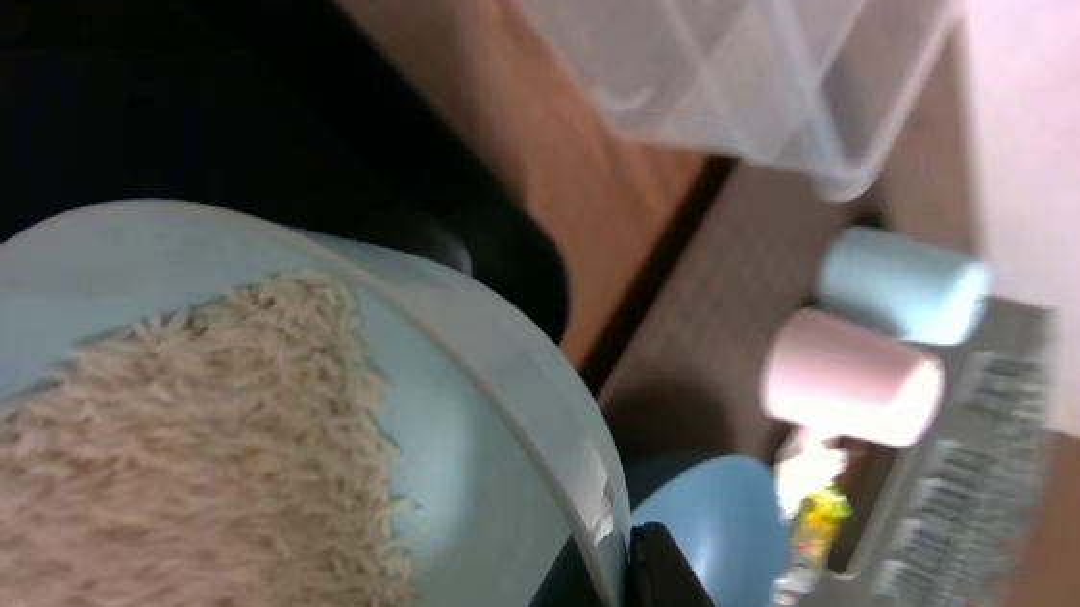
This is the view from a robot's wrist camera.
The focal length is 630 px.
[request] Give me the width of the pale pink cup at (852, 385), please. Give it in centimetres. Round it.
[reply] 7
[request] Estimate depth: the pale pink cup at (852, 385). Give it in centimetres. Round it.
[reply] 36
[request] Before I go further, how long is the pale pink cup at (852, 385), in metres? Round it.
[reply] 0.10
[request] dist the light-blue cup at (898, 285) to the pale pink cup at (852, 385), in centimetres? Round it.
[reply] 8
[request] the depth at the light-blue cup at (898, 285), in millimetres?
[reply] 385
